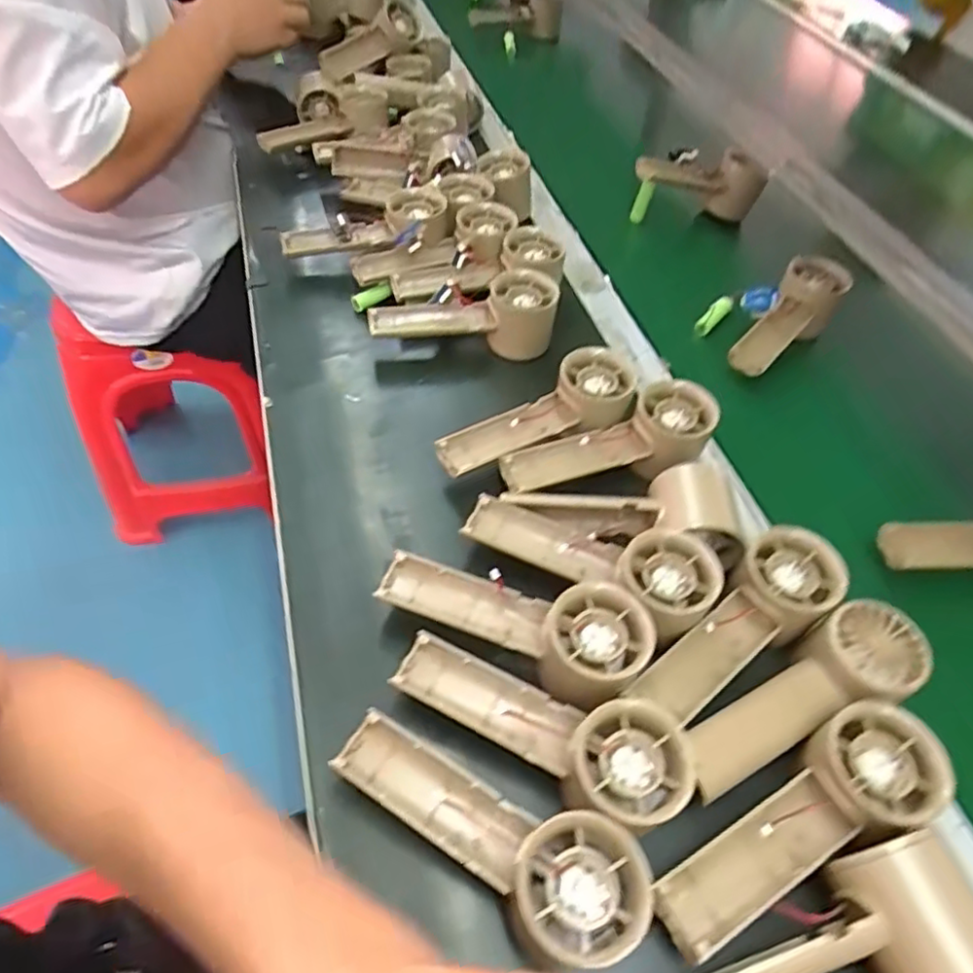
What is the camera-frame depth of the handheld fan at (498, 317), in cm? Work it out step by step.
Opposite edges: (368, 312), (549, 343)
Actual size parallel to the image plane ≈ 15.8 cm
Size in the image = √((549 − 368)² + (343 − 312)²) = 184 px
Focal length ≈ 650 px
Depth = focal length × actual size ÷ size in the image = 650 × 15.8 ÷ 184 = 55.8 cm
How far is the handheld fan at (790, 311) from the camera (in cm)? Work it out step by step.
Opposite edges: (831, 259), (749, 377)
Actual size parallel to the image plane ≈ 12.8 cm
Size in the image = √((831 − 749)² + (377 − 259)²) = 144 px
Depth = focal length × actual size ÷ size in the image = 650 × 12.8 ÷ 144 = 57.8 cm
